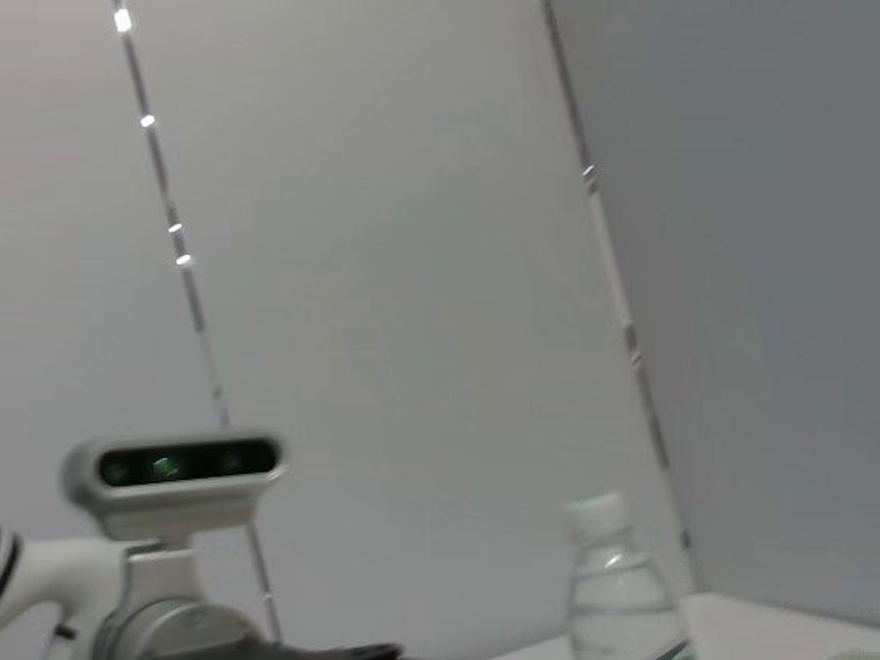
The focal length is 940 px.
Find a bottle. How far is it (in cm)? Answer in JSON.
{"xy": [635, 657], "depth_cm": 47.6}
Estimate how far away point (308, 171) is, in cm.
88.7
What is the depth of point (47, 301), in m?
0.826
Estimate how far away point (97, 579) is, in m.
0.511
